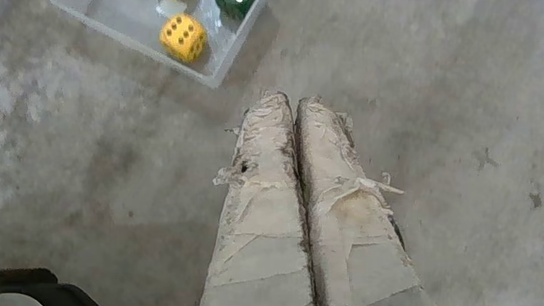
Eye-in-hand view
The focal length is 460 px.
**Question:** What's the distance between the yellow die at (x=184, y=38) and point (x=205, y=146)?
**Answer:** ~0.154m

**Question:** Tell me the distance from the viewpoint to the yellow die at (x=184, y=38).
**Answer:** ~0.626m

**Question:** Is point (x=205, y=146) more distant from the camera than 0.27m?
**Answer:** yes

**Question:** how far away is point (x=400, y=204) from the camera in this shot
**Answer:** ~0.636m

